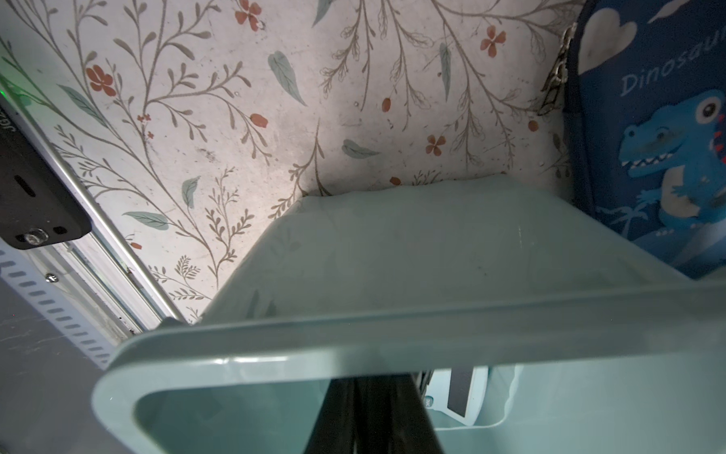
Operator: From where this photo was taken, how far away is the point at [363, 0]?
Robot: 149 millimeters
Operator: Estimate how far from the lens the dinosaur pouch near [674, 129] is.
Robot: 140 millimeters
Operator: Along the viewing direction, how far away is the pale teal storage box near [358, 340]?
Robot: 68 millimeters
Operator: What depth does the camera see the point at [186, 228] at?
Robot: 224 millimeters
Operator: Would you say the point at [232, 82] or the point at [123, 179] is farther from the camera?
Robot: the point at [123, 179]
Operator: Calculate the distance from the point at [390, 363] to the dinosaur pouch near [674, 129].
Robot: 190 millimeters
